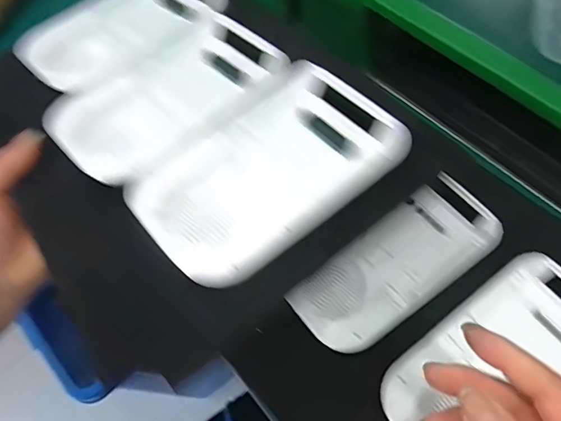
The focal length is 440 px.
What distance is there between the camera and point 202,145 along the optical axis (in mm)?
286

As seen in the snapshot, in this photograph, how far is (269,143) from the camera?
285 millimetres

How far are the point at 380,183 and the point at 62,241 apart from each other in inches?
9.54

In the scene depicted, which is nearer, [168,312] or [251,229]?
[251,229]

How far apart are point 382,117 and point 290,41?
307 millimetres

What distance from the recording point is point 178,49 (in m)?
0.346

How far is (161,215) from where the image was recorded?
0.842 feet

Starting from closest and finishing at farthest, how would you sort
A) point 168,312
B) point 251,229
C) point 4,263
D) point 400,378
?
point 251,229 < point 400,378 < point 4,263 < point 168,312

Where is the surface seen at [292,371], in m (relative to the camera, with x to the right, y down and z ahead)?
(0.011, 0.150, 0.406)

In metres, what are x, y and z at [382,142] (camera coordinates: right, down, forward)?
(0.064, -0.042, 0.271)

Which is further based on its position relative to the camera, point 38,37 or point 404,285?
point 38,37

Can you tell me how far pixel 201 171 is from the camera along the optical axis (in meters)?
0.276

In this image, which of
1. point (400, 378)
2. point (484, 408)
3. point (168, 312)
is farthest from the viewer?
point (168, 312)

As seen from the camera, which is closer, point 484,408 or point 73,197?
point 484,408

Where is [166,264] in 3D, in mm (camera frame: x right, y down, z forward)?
(-107, 51, 409)

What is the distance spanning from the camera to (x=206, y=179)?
273 mm

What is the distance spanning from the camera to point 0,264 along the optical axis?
1.022 ft

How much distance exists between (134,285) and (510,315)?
0.311 metres

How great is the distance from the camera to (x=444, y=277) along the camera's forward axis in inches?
12.20

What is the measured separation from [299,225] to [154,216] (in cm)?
8.5

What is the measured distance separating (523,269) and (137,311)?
0.330 meters

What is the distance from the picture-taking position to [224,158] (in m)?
0.280

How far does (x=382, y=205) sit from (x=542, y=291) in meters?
0.138
